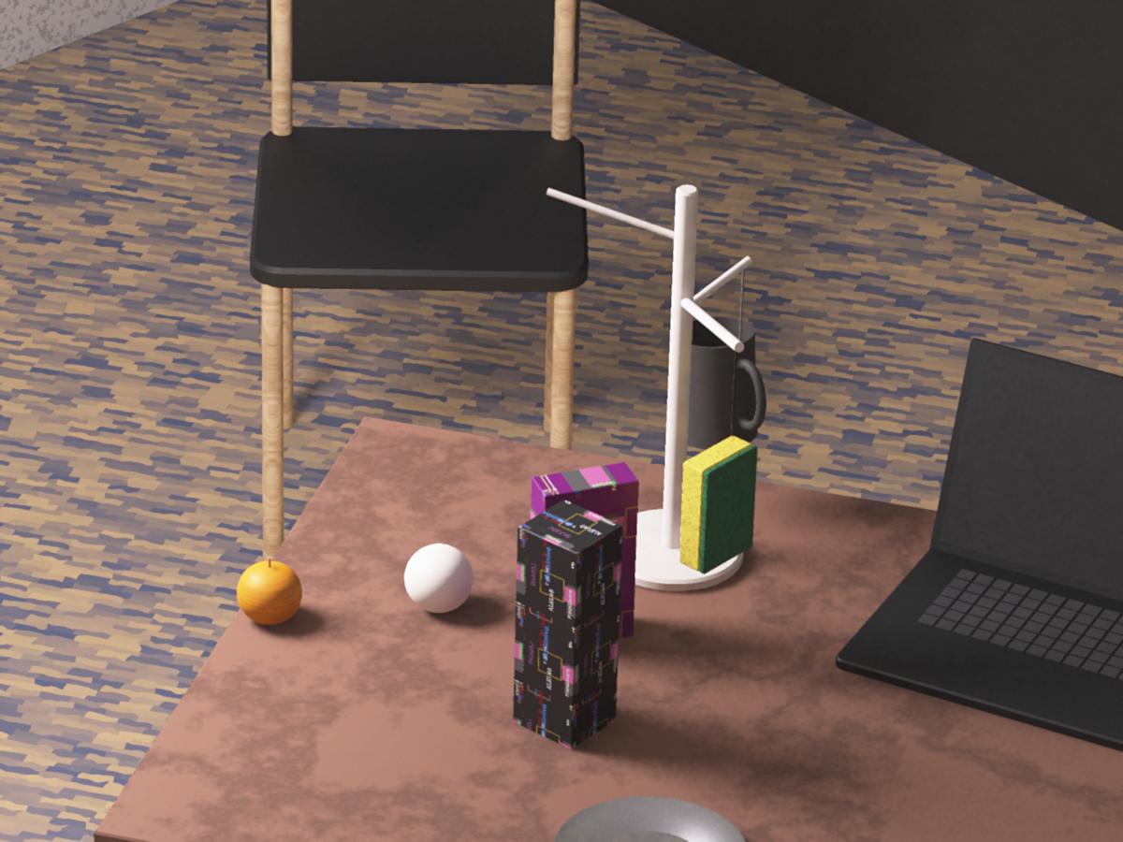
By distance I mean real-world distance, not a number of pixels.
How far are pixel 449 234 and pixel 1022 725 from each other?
197.5 centimetres

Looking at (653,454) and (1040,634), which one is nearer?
(1040,634)

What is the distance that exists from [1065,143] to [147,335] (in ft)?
4.761

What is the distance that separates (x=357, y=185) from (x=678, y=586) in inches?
72.64

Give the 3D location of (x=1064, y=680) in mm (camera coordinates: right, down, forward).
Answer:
(479, 248, 4727)

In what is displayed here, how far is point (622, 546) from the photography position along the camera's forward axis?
474.2 centimetres

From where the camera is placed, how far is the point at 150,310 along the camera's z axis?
23.783 ft

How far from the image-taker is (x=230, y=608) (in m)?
6.544

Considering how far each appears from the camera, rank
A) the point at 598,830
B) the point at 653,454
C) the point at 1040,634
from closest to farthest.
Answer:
the point at 598,830 → the point at 1040,634 → the point at 653,454

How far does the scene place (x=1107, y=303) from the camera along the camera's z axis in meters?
7.340

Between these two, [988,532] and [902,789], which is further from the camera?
[988,532]

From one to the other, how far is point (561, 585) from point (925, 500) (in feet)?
7.677

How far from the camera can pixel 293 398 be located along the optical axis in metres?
7.034

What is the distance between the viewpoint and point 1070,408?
485.2 cm

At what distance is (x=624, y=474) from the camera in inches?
185.85

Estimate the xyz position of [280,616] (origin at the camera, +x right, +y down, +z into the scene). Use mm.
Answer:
(-271, 188, 4777)

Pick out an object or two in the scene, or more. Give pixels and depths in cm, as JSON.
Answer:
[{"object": "sponge", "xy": [718, 504], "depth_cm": 466.2}, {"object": "ball", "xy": [439, 578], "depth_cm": 478.5}]

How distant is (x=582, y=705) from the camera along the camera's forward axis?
15.136 feet
